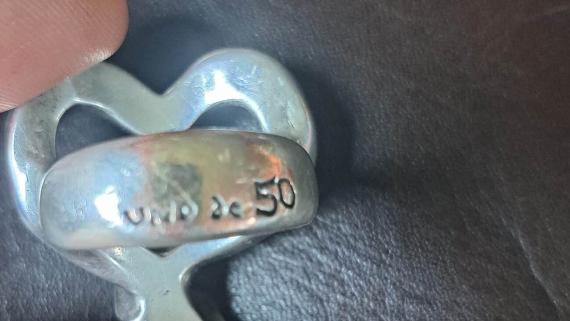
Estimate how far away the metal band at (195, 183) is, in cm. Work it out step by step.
Opposite edges: (39, 207), (314, 170)
Real size: about 2.3 cm
Size in pixels = sqrt((314 - 39)^2 + (207 - 170)^2) = 277 px
Focal length: about 780 px
Distance from the camera = focal length * real size / size in pixels = 780 * 2.3 / 277 = 6.5 cm
